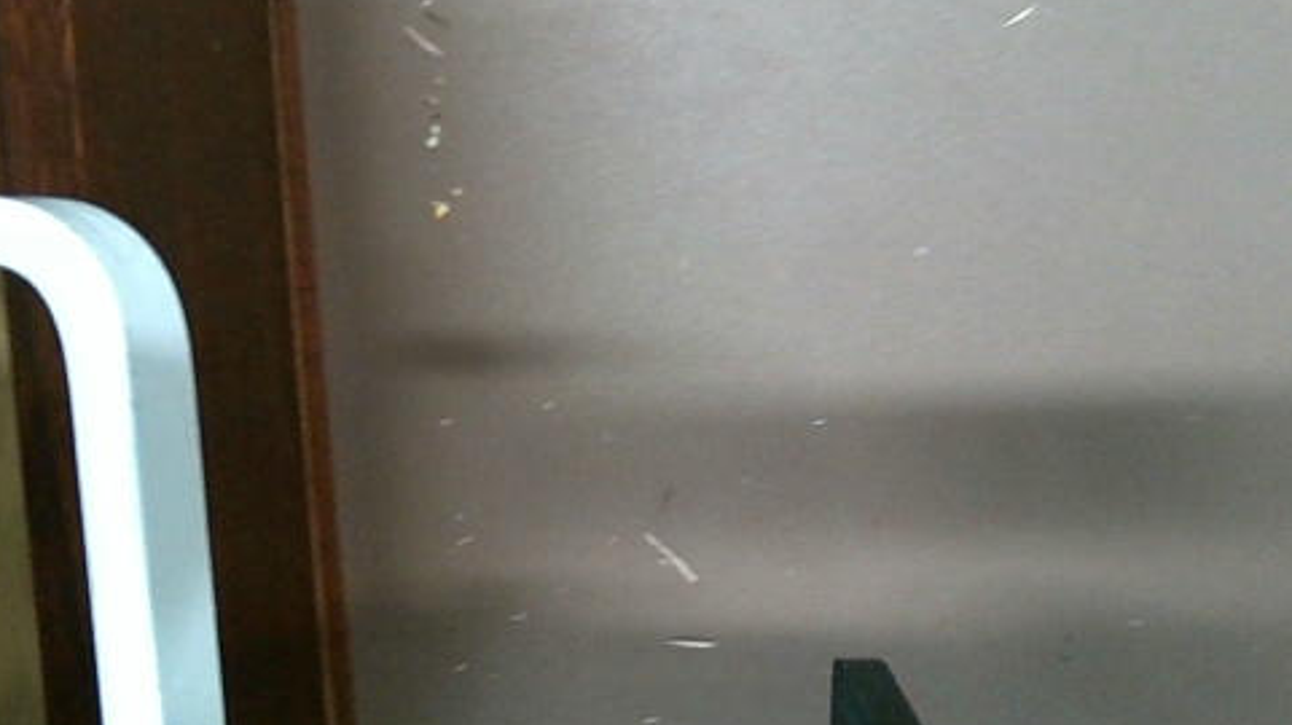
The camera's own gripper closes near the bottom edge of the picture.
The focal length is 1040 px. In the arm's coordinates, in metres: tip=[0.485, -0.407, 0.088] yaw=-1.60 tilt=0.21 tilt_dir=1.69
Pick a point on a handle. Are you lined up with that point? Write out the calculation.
Handle: at (103, 285)
Where the gripper would land: (640, 503)
Error right in the image ≈ -0.030 m
Error up in the image ≈ 0.070 m
Image right, in the arm's axes = (cos(yaw), sin(yaw)) = (cos(-1.60), sin(-1.60)) = (-0.029, -1.000)
Image up, in the arm's axes = (-sin(yaw), cos(yaw)) = (1.000, -0.029)
Move = error right × image right + error up × image up = -0.030 × (-0.029, -1.000) + 0.070 × (1.000, -0.029) = (0.071, 0.028) m
Target = tip + move = (0.485, -0.407) + (0.071, 0.028) = (0.556, -0.379) m
Distance to move = √(0.071² + 0.028²) = 0.076 m
Lined up (within 0.02 m)? 0.076 ≥ 0.02, so no
